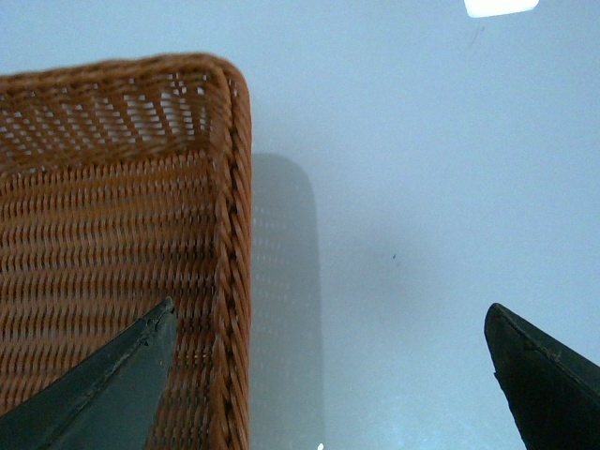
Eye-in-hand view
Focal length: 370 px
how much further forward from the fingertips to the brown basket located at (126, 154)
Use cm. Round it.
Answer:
17 centimeters
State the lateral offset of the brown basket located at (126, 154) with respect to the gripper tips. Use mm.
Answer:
130 millimeters left
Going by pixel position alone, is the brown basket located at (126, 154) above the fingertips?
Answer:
yes
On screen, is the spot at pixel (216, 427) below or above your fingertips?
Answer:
below
